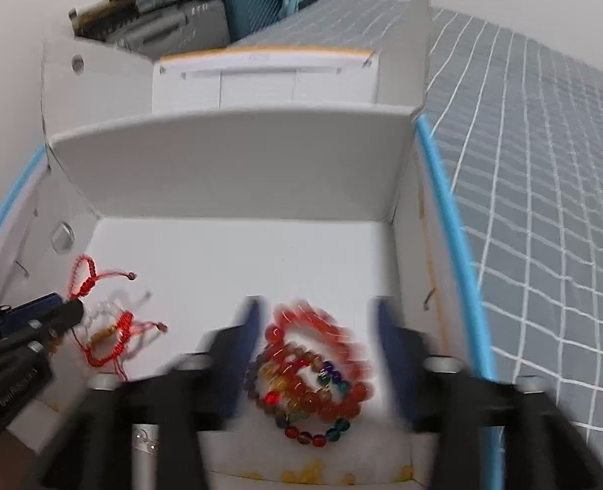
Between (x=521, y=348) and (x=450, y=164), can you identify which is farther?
(x=450, y=164)

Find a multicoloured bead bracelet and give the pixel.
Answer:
(301, 412)

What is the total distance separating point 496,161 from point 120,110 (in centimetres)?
50.7

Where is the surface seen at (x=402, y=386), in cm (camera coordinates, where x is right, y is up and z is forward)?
(2.8, -4.1, 7.8)

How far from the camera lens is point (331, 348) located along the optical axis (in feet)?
0.700

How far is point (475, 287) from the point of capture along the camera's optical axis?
112 millimetres

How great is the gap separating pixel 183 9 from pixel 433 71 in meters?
0.647

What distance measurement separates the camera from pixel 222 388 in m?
0.075

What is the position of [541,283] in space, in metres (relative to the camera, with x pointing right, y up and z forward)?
(0.226, -0.040, 0.224)

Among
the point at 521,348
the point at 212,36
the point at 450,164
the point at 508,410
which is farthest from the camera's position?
the point at 212,36

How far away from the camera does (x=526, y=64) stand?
544 mm

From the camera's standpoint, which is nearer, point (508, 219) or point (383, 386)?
point (383, 386)

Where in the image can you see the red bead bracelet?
(339, 354)

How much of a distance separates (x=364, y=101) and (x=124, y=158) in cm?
31.4

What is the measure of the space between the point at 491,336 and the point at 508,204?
0.168 metres

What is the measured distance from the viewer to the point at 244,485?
160 millimetres

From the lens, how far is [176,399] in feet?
0.215

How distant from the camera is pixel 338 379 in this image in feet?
0.641

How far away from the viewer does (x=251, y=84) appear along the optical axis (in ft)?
1.274
